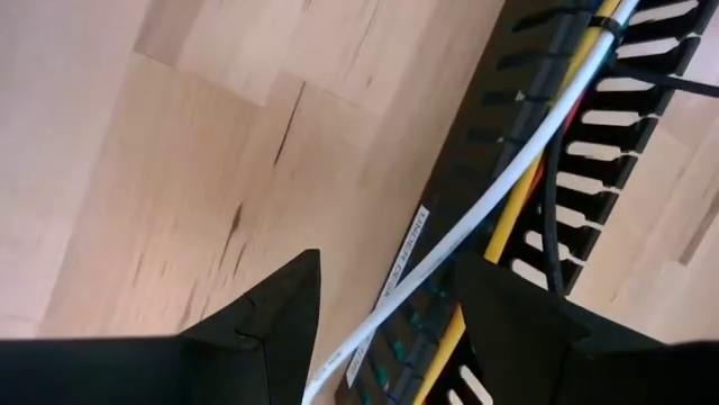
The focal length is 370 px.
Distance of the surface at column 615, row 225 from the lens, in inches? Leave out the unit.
7.8
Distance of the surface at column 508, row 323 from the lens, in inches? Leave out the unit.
3.0
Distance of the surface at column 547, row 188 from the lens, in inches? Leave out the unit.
4.6
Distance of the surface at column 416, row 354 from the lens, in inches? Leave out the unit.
5.0
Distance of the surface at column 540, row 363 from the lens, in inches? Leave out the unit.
2.6
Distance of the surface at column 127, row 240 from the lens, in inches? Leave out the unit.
5.1
